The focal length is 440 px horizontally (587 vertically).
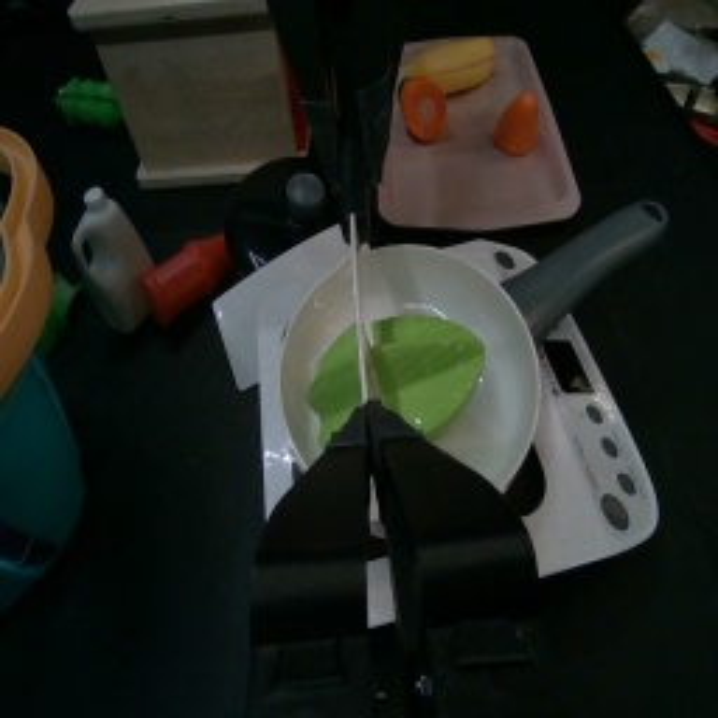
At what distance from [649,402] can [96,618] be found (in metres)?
0.315

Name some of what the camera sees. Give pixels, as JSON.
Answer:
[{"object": "white scale", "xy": [576, 422]}, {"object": "white pan", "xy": [301, 321]}, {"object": "starfruit", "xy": [408, 368]}, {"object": "knife", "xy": [357, 295]}]

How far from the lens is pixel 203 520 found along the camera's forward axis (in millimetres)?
242

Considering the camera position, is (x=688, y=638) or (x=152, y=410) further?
(x=152, y=410)

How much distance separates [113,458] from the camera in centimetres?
26.6

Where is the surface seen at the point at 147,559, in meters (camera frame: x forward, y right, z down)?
(0.235, -0.114, 0.080)

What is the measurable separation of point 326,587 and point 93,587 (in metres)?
0.216

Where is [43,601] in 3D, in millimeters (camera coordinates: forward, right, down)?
(227, -165, 94)

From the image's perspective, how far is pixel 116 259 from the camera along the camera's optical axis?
0.289 m

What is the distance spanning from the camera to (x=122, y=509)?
9.83 inches

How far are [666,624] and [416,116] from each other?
0.338 meters

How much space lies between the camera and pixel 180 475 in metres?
0.257

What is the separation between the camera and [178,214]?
1.306 ft

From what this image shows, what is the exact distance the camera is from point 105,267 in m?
0.286

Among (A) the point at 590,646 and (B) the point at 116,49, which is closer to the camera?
(A) the point at 590,646

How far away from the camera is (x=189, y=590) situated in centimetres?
22.5

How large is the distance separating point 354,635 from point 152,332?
0.928 feet

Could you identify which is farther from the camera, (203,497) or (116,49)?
(116,49)
